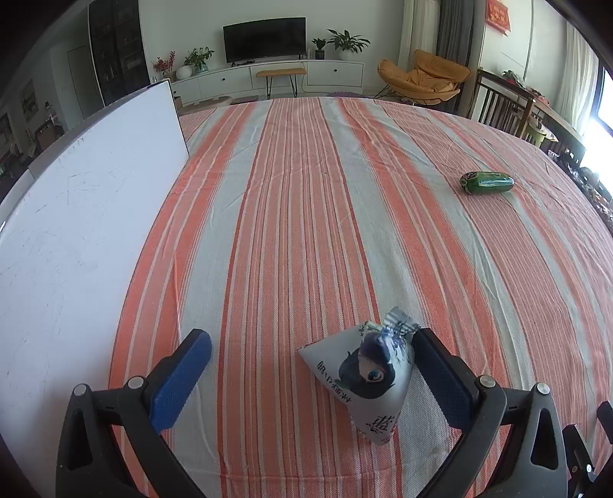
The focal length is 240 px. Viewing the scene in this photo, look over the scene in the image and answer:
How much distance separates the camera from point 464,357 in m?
0.104

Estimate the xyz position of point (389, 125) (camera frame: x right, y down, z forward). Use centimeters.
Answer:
(11.4, -19.8, 28.3)

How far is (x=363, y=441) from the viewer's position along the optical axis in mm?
83

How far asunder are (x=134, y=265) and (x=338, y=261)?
0.144 metres

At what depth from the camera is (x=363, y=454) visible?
7.9cm

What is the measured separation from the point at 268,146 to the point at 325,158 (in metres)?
0.069

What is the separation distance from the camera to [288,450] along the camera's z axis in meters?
0.081

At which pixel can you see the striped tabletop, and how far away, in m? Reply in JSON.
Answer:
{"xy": [306, 214], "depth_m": 0.167}

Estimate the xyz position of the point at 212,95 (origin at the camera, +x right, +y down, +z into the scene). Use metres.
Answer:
(-1.072, -1.837, 1.947)

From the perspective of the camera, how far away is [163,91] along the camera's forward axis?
0.144 meters

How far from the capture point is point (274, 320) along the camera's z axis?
0.394 ft

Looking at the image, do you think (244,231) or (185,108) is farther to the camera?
(185,108)

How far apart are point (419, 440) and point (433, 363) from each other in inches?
1.75

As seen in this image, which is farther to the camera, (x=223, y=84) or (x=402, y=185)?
(x=223, y=84)

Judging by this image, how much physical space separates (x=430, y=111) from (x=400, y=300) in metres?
0.457

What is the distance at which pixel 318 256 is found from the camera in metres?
0.144

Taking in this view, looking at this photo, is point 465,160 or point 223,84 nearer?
point 465,160

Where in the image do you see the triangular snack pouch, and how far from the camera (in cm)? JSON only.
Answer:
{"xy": [364, 377], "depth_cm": 7.5}

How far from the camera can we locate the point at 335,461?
7.8 centimetres
